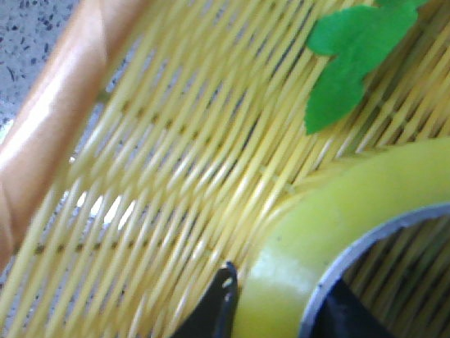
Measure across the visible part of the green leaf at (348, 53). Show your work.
Physical span ≈ 2.6 cm
Endpoints: (312, 28), (372, 70)
Span in pixels = √((372 - 312)² + (70 - 28)²) = 73 px
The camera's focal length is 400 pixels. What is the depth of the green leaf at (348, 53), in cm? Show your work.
Depth = focal length × physical span / span in pixels = 400 × 2.6 / 73 = 14.2 cm
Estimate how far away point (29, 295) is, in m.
0.109
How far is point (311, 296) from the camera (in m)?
0.086
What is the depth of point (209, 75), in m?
0.123
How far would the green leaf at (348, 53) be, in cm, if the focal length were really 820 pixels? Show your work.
Depth = focal length × physical span / span in pixels = 820 × 2.6 / 73 = 29.2 cm
